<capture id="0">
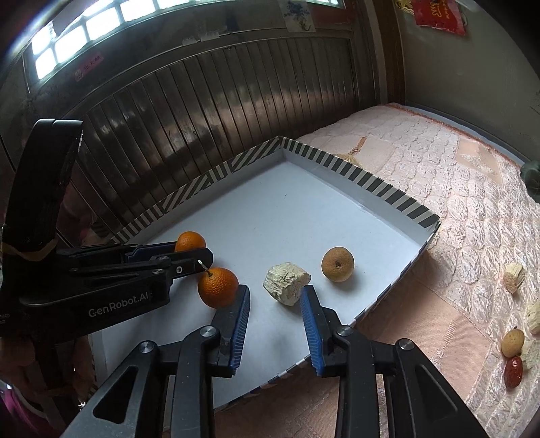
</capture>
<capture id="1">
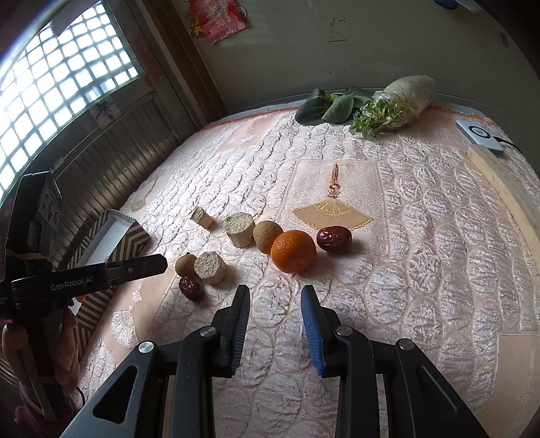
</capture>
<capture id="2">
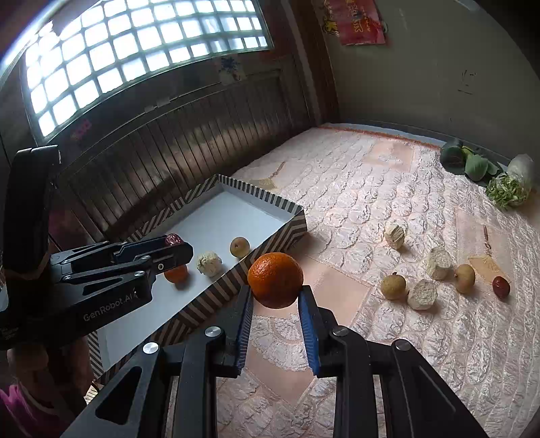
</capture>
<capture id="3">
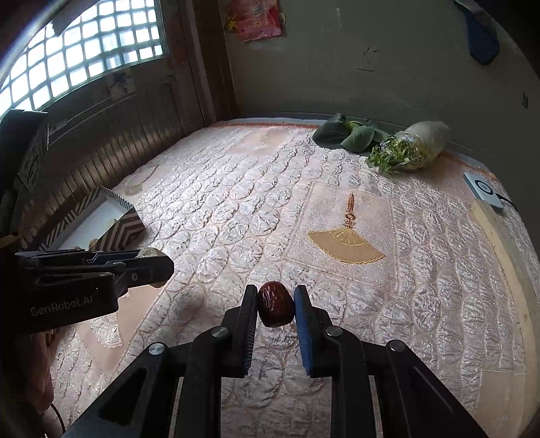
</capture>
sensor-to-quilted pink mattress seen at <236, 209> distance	245 mm.
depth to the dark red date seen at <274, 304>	107 mm.
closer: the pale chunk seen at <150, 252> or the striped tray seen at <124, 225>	The pale chunk.
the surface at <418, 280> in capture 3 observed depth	148 mm.
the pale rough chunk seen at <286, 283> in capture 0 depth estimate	127 mm.
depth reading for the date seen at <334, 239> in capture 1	150 mm.
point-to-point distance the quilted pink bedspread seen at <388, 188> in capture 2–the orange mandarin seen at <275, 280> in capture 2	270 mm.
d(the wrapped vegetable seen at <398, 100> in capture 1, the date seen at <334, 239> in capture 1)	233 mm.
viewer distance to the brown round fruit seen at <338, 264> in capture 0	136 mm.
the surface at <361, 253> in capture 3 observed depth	178 mm.
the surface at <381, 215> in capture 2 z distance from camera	246 mm.
